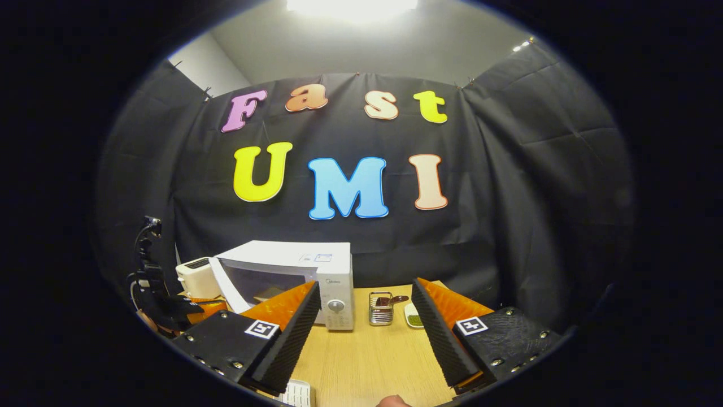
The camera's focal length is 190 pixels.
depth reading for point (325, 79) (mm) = 821
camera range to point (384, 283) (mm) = 759
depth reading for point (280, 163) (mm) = 761
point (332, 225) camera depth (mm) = 770
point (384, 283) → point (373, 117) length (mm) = 912
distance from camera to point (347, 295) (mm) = 395
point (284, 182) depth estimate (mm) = 762
